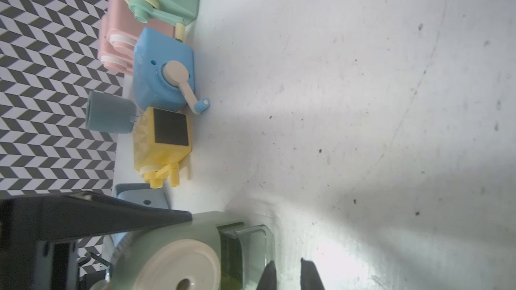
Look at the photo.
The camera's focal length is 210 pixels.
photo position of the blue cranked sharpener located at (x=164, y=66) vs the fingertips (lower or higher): Higher.
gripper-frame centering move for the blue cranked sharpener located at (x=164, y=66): 12.5 cm to the left, then 5.8 cm up.
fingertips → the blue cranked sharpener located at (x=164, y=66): 23.1 cm.
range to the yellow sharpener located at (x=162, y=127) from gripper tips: 19.7 cm.
